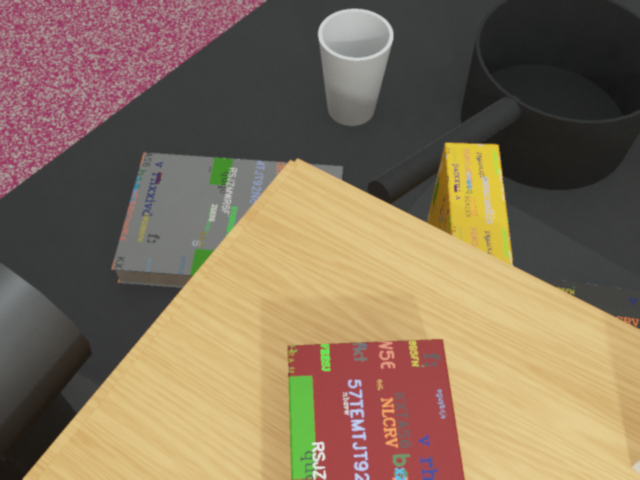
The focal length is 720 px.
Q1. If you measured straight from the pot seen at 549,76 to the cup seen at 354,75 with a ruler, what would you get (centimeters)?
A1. approximately 23.1 cm

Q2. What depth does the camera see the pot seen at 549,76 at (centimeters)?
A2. approximately 75.1 cm

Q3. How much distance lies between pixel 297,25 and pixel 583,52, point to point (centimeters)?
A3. approximately 30.1 cm

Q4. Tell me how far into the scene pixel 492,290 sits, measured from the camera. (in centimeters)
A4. approximately 37.7 cm

